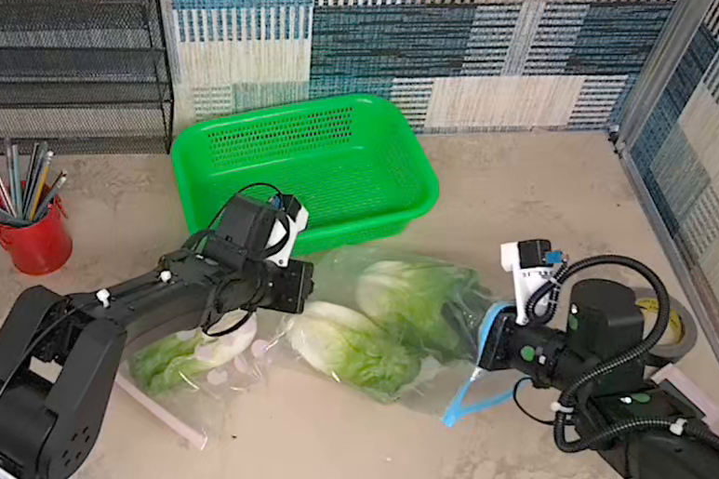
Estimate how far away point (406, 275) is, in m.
0.889
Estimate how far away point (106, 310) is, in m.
0.582
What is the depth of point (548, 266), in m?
0.764
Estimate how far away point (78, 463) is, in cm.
54.7
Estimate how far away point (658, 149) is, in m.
1.177
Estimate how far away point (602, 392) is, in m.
0.670
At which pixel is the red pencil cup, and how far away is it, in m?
(41, 246), 1.060 m
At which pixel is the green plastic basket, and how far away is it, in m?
(349, 166), 1.190 m
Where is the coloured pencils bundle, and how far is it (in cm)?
(34, 195), 102.3 cm
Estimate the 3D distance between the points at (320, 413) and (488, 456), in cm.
21.6
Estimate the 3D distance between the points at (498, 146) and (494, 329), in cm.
56.2
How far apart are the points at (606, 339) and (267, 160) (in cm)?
64.9
